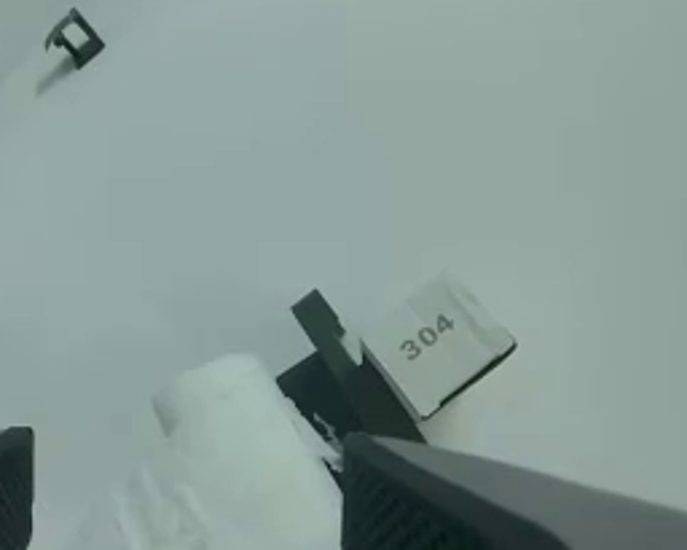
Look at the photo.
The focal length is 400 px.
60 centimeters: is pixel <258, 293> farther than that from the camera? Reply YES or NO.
NO

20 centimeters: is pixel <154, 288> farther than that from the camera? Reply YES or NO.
YES

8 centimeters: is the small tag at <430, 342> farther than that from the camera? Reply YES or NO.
YES

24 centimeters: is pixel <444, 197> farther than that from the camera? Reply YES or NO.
YES

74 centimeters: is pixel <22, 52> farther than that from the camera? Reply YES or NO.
YES

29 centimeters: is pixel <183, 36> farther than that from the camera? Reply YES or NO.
YES

